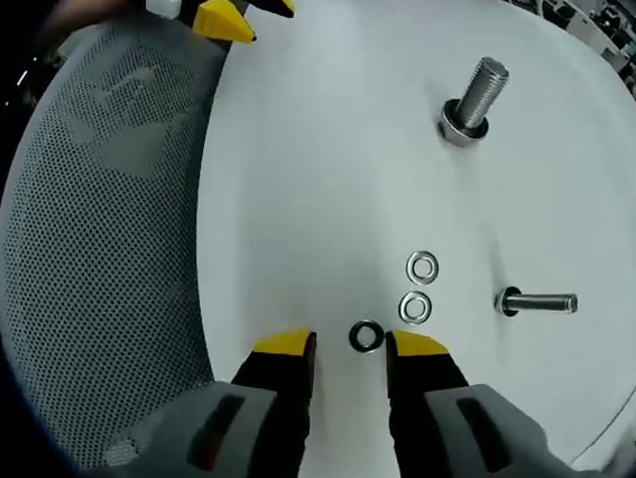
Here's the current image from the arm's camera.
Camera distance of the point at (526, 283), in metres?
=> 0.112 metres
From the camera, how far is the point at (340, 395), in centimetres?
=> 11.9 centimetres
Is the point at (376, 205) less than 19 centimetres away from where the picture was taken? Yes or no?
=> yes
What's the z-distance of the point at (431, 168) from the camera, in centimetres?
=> 13.8 centimetres
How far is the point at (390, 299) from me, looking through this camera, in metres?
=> 0.127 metres
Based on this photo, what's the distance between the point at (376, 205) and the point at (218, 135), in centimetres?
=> 13.9 centimetres
